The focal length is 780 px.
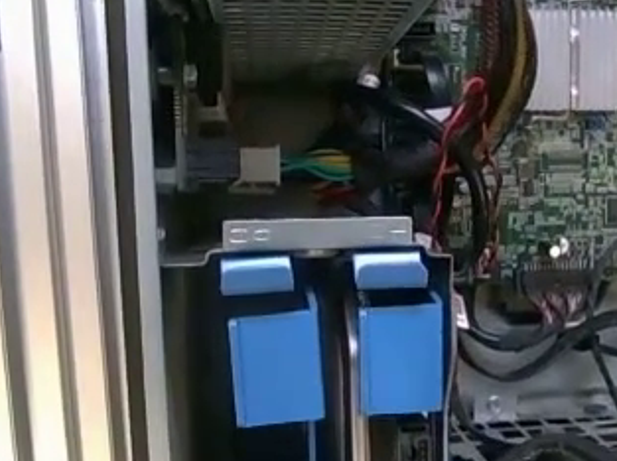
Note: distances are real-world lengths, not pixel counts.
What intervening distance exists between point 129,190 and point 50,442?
0.201 meters

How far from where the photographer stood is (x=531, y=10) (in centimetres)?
31.3

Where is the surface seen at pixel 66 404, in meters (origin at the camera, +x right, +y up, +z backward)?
(-0.101, -0.073, -0.330)

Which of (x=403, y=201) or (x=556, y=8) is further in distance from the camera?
(x=556, y=8)

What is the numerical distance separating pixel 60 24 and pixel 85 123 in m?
0.040

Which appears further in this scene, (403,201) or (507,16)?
(403,201)

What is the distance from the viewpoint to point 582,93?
31.6cm

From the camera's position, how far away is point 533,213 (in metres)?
0.323

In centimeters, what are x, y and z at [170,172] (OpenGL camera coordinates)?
(-3.2, 1.3, -18.9)

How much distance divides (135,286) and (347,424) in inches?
2.52

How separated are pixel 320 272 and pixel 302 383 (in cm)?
2.7

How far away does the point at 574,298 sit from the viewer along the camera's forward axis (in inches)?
12.69

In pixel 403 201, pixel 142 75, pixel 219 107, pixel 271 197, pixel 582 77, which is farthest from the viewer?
pixel 582 77

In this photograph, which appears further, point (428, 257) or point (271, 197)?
point (271, 197)

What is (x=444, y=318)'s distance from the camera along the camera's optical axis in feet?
0.606

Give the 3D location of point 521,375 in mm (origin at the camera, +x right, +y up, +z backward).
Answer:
(93, -64, -333)

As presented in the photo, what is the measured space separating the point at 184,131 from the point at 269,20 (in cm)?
3.6

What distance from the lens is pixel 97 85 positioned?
1.082 ft

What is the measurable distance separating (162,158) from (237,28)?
47 millimetres

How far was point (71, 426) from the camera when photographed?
330 millimetres

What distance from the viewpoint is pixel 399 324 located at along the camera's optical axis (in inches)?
7.20

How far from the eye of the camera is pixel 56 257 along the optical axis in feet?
1.080

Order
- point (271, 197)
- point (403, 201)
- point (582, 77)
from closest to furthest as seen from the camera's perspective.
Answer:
point (271, 197)
point (403, 201)
point (582, 77)
